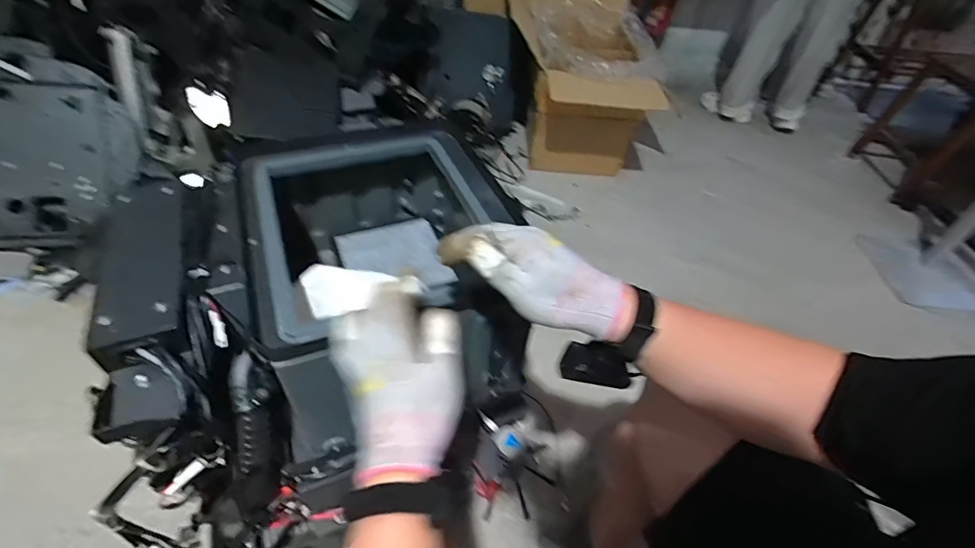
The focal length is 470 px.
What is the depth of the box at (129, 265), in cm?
54.8
